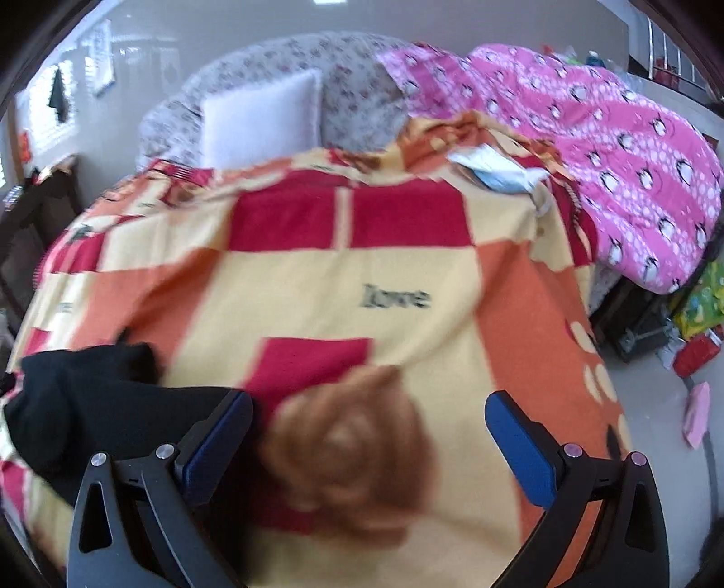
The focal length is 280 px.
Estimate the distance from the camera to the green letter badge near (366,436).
No green letter badge visible.

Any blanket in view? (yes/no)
Yes.

